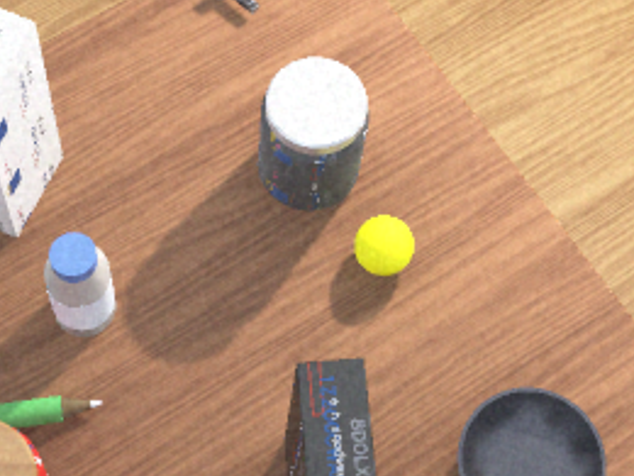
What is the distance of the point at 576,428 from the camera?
3.478ft

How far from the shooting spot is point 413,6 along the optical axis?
2068 mm

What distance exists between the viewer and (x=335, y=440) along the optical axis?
2.889 feet

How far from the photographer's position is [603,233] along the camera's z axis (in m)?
1.957

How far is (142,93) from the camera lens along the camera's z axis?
115.4 cm

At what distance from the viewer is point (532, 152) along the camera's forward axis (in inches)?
78.51

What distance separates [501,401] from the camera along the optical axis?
41.70 inches

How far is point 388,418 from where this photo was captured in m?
1.070

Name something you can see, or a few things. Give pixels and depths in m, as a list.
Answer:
- marker [6, 411]: 1.039 m
